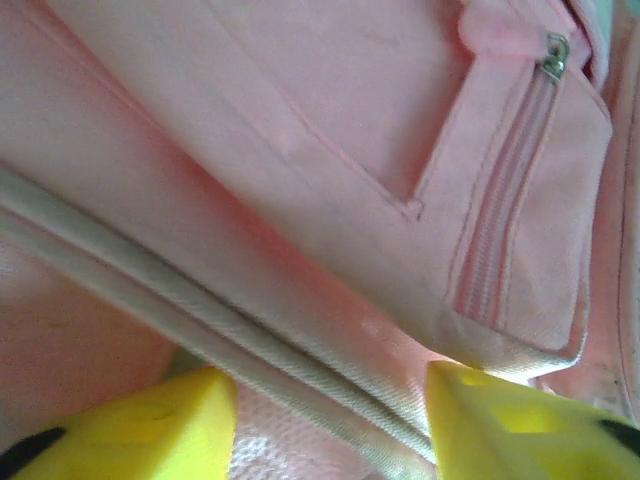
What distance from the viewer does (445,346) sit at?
0.317 ft

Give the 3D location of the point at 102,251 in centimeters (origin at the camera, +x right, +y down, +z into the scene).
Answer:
(-4.3, 0.2, 7.5)

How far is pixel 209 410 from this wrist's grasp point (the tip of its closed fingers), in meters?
0.030

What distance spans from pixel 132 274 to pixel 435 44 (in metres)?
0.124

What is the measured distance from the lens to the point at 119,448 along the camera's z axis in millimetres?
60

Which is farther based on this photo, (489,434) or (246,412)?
(246,412)

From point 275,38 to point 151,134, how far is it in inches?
1.51

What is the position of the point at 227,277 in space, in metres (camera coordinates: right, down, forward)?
(-0.020, 0.008, 0.082)

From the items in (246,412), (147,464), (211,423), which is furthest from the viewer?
(246,412)

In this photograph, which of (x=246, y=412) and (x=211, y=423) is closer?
(x=211, y=423)

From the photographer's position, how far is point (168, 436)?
0.204ft

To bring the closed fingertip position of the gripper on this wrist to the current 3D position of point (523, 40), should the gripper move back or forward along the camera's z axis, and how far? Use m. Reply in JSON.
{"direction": "forward", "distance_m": 0.044}

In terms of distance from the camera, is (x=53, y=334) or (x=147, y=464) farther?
(x=53, y=334)

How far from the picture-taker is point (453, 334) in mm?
97

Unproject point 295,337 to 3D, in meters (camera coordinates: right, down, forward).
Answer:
(-0.006, 0.022, 0.090)

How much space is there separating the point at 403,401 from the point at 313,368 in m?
0.027

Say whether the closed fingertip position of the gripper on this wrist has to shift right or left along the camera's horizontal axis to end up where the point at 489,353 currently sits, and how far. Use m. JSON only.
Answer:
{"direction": "right", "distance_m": 0.040}

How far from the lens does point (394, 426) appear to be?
0.328 ft

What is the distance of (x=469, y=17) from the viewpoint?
136 millimetres

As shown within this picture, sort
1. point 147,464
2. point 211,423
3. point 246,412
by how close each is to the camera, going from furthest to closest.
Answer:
1. point 246,412
2. point 211,423
3. point 147,464

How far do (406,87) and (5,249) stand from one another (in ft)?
0.350

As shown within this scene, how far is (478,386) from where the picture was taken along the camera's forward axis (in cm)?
7.7

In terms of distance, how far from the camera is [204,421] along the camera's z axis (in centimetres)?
7.3

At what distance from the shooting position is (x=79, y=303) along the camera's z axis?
0.269 feet

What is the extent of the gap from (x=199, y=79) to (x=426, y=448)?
10.7 centimetres

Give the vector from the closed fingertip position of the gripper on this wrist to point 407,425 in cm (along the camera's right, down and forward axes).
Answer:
(2.0, 1.3, 0.6)

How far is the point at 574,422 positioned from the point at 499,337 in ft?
0.120
